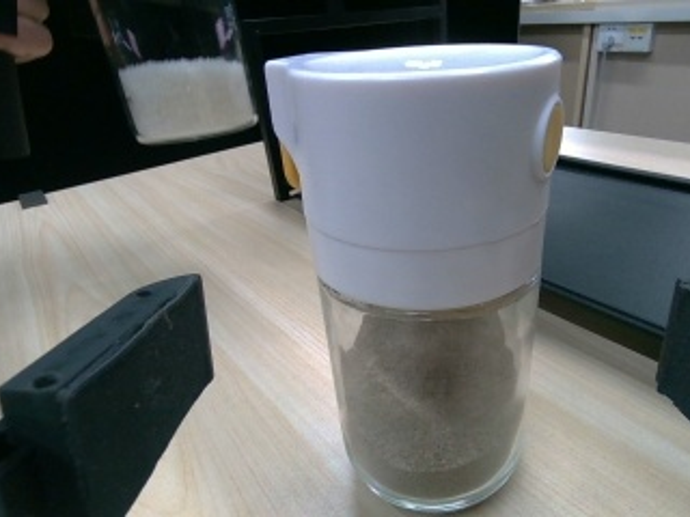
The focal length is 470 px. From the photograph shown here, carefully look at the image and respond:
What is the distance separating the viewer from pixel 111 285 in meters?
0.335

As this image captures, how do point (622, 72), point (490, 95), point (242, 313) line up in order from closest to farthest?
point (490, 95) < point (242, 313) < point (622, 72)

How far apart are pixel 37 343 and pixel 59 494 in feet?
0.843

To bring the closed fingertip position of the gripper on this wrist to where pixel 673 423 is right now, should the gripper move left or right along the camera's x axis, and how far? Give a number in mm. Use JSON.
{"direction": "right", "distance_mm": 111}

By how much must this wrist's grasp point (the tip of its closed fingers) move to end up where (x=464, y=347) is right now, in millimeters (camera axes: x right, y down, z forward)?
(11, 16, 6)

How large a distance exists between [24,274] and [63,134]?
2.999 feet

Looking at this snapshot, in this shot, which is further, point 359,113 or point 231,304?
point 231,304

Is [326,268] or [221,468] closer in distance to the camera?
[326,268]

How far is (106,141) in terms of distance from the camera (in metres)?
1.173

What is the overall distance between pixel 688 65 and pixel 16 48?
1681 mm

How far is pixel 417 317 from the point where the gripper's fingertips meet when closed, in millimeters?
8

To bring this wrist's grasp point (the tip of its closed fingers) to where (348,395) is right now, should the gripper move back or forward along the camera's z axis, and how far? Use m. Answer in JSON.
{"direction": "forward", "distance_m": 0.031}

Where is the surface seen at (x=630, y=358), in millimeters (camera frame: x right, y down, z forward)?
(135, 47, 209)

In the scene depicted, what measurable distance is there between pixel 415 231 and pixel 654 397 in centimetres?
15.8

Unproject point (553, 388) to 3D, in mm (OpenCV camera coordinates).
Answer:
(92, 58, 199)

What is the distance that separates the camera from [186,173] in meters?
0.547

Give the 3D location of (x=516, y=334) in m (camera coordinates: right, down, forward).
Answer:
(0.046, 0.020, 0.121)

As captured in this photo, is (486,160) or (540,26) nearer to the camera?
(486,160)

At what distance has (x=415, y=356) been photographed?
11.9cm

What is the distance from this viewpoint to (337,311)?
12.7cm

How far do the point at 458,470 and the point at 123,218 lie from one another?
15.58 inches

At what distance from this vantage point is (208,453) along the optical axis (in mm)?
194

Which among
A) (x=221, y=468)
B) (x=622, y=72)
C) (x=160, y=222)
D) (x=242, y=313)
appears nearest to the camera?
(x=221, y=468)

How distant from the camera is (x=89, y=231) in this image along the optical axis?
0.424 metres

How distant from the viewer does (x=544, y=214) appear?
111mm

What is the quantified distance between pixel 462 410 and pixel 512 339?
0.025 meters

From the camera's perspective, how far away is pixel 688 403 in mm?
81
